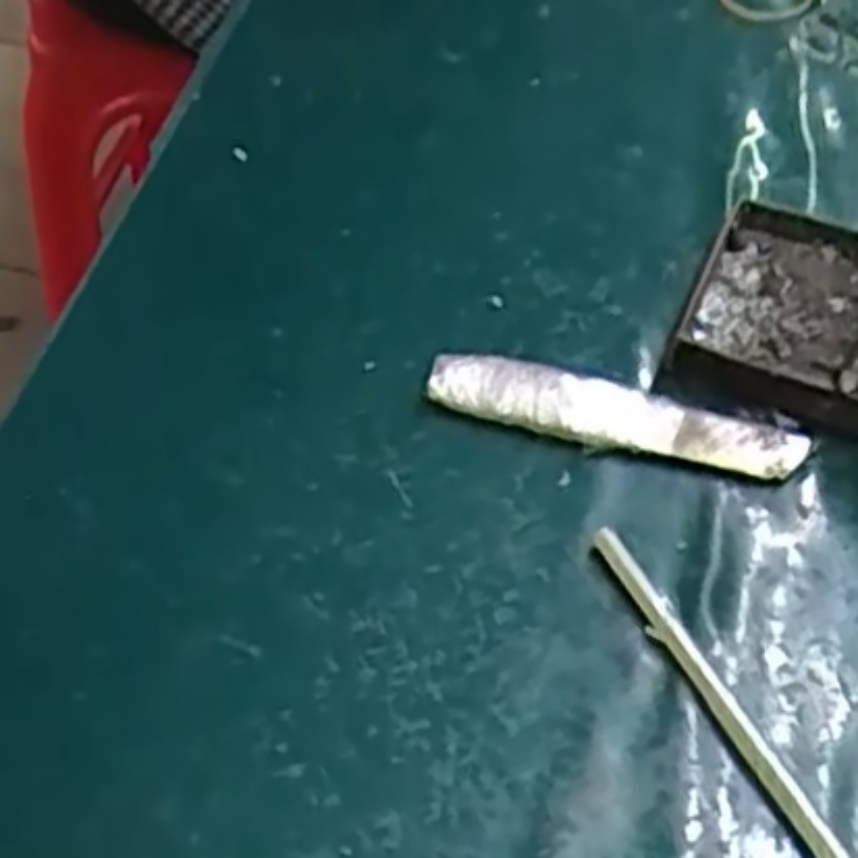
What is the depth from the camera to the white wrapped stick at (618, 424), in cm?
33.9
